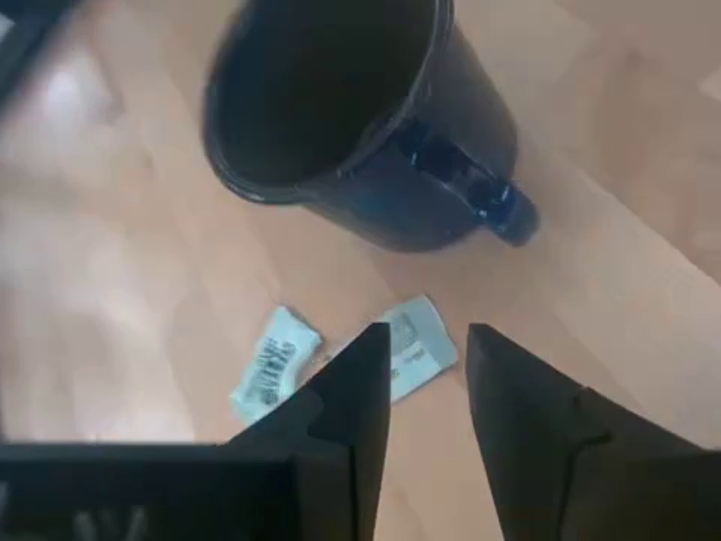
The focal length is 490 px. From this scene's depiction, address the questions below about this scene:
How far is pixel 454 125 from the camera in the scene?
6.02 inches

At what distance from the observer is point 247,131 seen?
194 millimetres

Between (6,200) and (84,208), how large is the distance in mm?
190

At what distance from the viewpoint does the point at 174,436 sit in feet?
0.93

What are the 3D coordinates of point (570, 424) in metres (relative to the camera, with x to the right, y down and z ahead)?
(0.027, 0.020, 0.061)

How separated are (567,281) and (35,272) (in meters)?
0.46

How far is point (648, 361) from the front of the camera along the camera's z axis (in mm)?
159

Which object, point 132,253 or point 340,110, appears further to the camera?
point 132,253

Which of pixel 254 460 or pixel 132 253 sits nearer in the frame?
pixel 254 460

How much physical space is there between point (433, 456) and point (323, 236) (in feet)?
0.40

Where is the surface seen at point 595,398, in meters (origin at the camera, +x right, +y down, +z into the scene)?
(0.033, 0.018, 0.067)

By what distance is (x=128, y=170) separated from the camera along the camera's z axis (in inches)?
15.86

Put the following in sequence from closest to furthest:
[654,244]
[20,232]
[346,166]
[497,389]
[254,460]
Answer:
[254,460], [497,389], [346,166], [654,244], [20,232]

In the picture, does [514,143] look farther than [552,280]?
Yes

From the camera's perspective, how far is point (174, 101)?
39.0 centimetres

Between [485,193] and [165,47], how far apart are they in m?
0.39

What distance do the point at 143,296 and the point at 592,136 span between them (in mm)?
293

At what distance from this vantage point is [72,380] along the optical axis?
1.187 ft

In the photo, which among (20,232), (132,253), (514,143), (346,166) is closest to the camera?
(346,166)

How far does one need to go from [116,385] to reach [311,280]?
0.17 metres

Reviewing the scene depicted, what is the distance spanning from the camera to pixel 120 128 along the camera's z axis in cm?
43.2

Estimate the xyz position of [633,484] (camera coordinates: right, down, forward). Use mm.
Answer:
(26, 21, 45)

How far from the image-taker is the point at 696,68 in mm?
175
